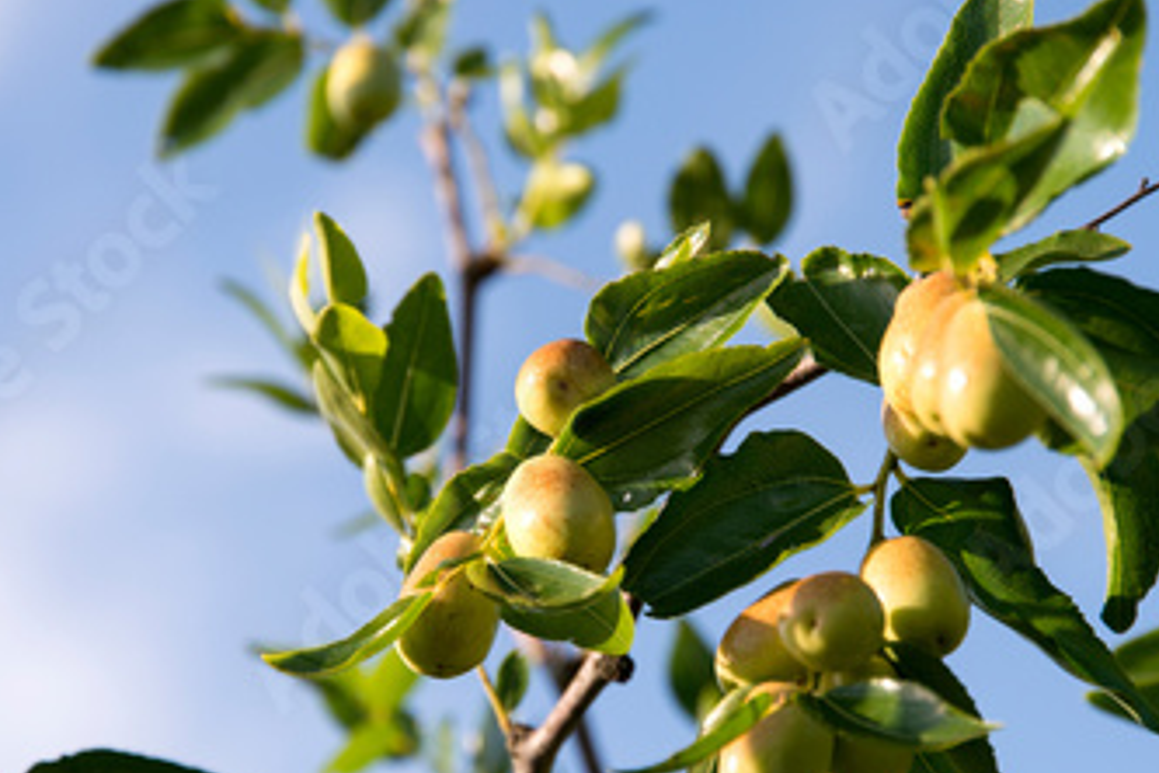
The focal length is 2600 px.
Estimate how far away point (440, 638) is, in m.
0.475
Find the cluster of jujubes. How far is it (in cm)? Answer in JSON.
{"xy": [527, 520], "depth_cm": 45.8}
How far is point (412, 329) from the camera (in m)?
0.543
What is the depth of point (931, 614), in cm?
44.8
